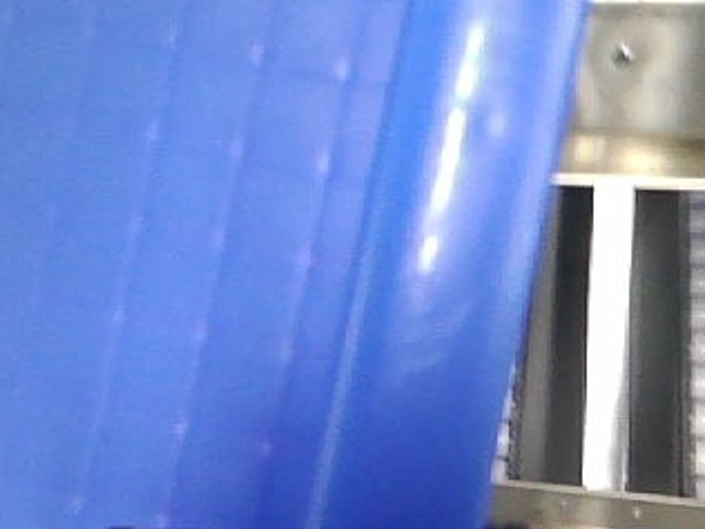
| camera proximity point column 619, row 61 vs point column 391, row 244 | point column 391, row 244 |
| depth reading for point column 460, row 494 (centimeters) | 9.2 |
| viewer distance to point column 416, row 74 (centimeters) | 9.9 |
| depth to point column 438, row 63 (centimeters) | 9.7 |
| depth at point column 427, row 121 (centimeters) | 9.6 |
| point column 371, row 367 depth from viewpoint (centimeters) | 9.4 |
